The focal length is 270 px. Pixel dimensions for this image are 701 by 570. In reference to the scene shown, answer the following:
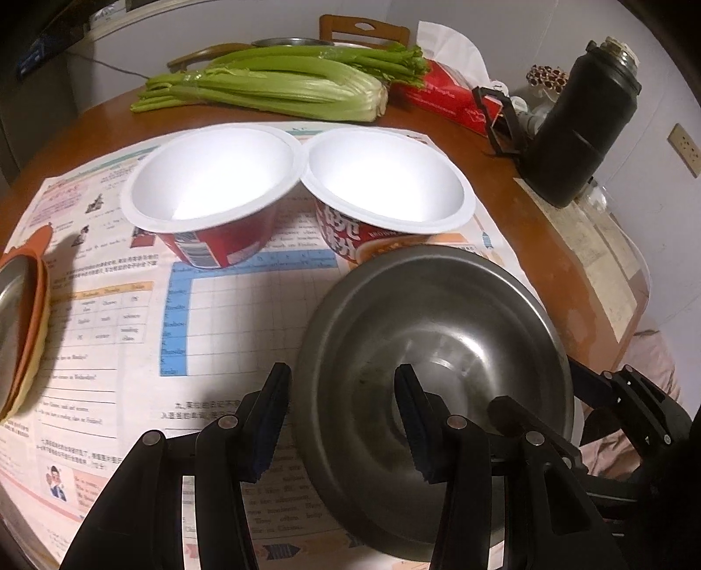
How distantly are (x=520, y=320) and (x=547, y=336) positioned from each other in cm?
2.0

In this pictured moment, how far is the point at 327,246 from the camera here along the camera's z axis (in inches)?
6.77

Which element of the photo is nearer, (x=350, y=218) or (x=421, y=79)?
(x=350, y=218)

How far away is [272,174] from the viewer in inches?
5.58

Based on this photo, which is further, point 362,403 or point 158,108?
point 158,108

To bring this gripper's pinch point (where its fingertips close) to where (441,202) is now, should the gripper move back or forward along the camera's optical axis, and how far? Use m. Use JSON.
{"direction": "forward", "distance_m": 0.029}

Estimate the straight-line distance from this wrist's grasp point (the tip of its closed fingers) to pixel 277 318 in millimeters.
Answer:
45

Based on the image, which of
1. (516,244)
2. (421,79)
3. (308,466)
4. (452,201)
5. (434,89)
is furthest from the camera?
(434,89)

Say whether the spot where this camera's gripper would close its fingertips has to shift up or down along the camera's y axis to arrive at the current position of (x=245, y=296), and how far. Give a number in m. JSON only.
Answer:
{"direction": "up", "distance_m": 0.037}

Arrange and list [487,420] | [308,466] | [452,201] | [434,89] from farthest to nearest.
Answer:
[434,89]
[452,201]
[487,420]
[308,466]

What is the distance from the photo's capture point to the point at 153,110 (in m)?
0.26

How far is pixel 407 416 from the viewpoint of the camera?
0.301 ft

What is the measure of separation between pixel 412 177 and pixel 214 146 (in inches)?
5.44

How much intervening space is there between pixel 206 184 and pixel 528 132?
0.54 metres

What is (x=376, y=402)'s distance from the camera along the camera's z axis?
12.7 cm

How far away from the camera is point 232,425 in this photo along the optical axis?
2.88 inches

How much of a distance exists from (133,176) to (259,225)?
0.292 feet

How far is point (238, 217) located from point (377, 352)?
0.300ft

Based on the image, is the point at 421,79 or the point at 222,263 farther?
the point at 421,79

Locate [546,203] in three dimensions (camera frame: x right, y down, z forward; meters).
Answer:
(0.280, -0.135, 0.285)

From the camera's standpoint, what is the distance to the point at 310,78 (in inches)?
9.02

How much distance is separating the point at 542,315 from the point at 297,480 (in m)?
0.16

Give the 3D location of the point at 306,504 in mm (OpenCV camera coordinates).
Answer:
(-18, 95, 99)

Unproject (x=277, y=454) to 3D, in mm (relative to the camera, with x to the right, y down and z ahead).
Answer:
(-32, 72, 109)

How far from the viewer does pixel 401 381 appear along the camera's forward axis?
0.348ft

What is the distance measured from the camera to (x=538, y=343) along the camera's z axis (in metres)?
0.12

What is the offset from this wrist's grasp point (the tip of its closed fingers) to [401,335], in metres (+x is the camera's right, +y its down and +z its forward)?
(0.029, -0.016, 0.010)
